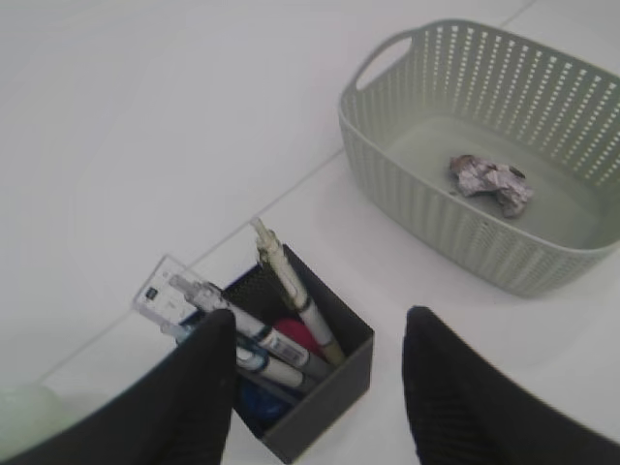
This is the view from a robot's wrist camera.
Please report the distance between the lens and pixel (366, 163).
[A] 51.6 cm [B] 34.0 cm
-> [B] 34.0 cm
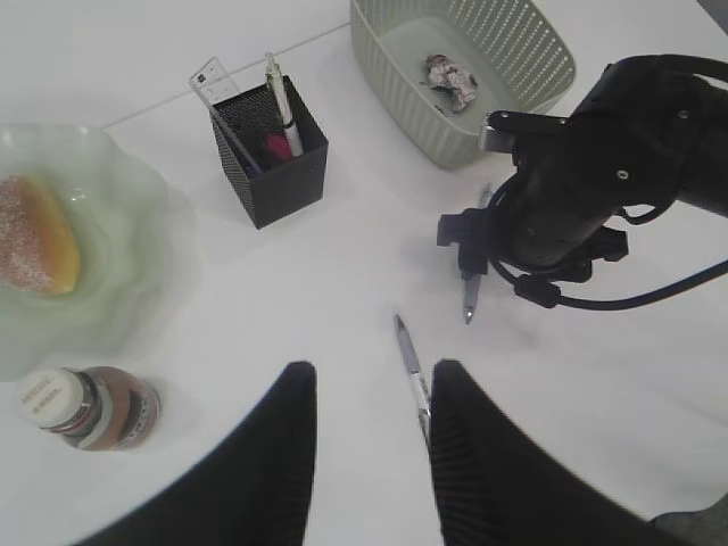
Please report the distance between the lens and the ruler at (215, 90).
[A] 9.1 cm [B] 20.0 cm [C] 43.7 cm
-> [C] 43.7 cm
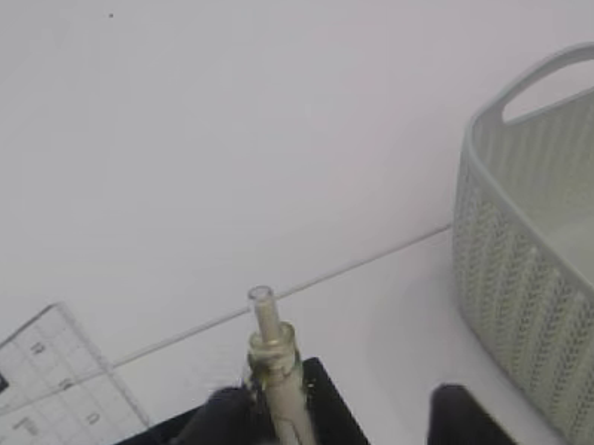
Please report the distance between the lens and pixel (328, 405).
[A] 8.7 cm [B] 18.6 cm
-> [B] 18.6 cm
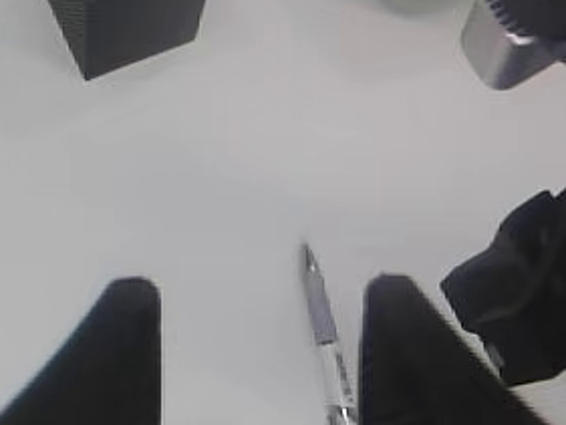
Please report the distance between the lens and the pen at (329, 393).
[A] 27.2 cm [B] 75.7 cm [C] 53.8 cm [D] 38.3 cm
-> [C] 53.8 cm
